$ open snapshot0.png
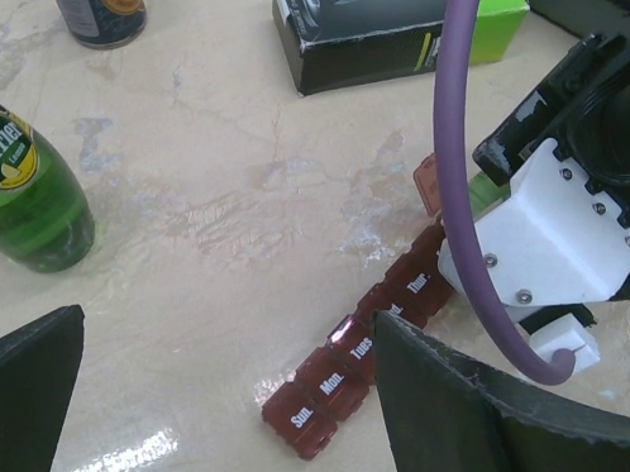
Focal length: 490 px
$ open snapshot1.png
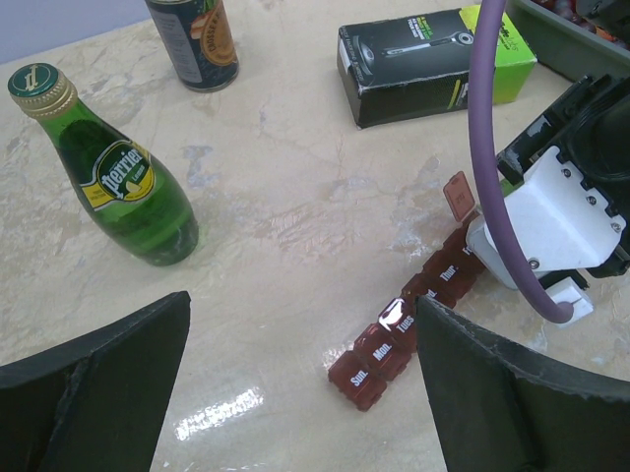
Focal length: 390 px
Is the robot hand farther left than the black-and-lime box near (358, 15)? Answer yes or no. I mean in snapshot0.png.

yes

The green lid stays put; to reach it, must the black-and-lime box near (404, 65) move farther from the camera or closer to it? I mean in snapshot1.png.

closer

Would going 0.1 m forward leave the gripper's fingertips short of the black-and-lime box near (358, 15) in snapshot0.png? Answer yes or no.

yes

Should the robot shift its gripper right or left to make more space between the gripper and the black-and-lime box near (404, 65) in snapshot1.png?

left

